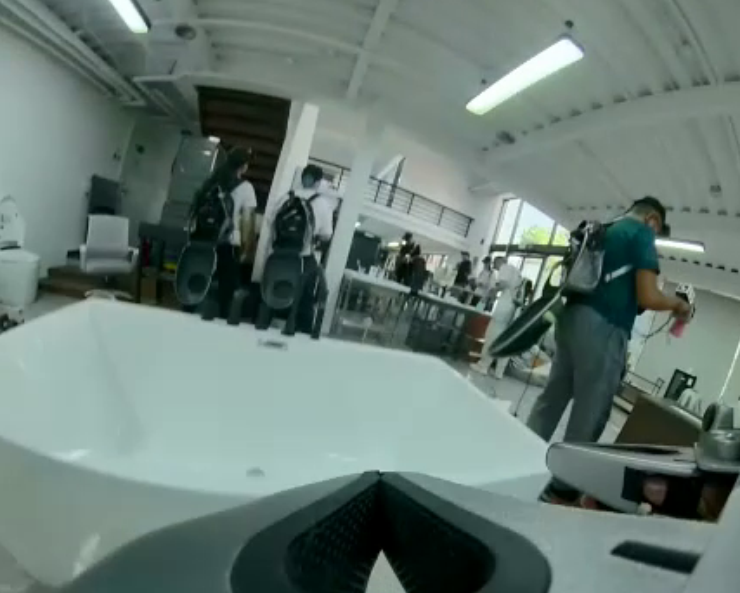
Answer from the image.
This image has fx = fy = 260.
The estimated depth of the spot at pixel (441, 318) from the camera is 372 cm.
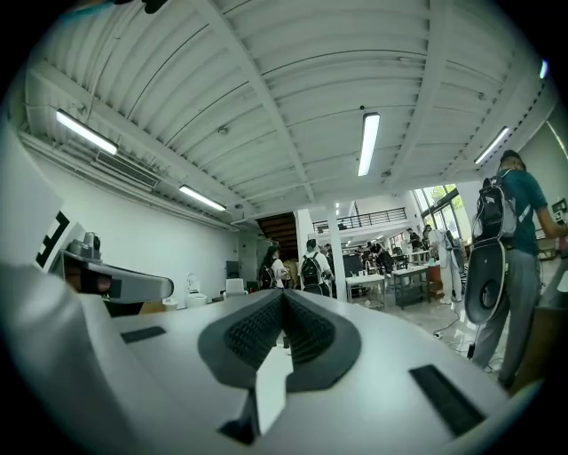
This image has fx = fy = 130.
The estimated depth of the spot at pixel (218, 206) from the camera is 279 cm.
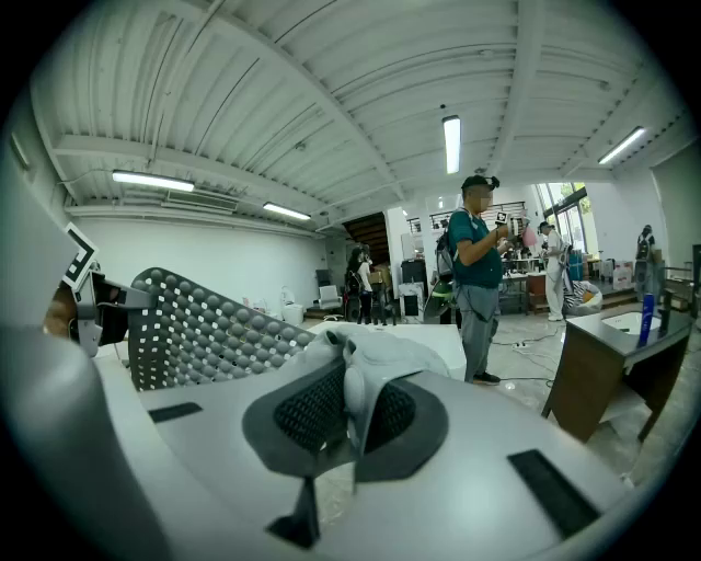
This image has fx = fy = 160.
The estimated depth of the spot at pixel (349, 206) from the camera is 408 cm.
